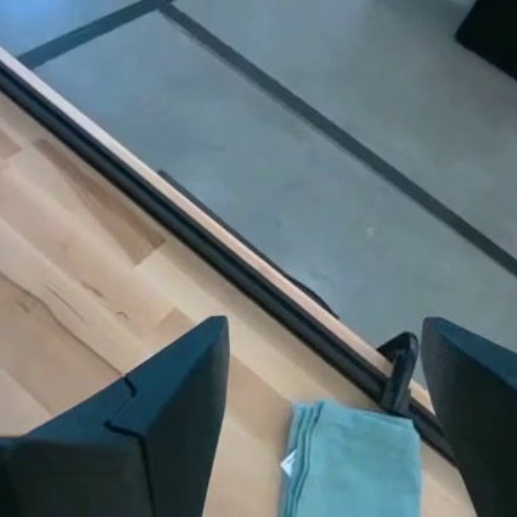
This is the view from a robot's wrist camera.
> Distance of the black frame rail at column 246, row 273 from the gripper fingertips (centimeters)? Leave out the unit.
34.8
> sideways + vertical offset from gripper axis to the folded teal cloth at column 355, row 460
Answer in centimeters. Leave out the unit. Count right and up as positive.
(4.2, -24.9)
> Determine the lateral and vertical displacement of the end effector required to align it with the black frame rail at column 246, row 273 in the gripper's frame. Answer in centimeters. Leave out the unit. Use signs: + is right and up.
(-5.7, -11.9)
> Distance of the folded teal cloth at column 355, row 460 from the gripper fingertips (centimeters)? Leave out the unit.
33.4
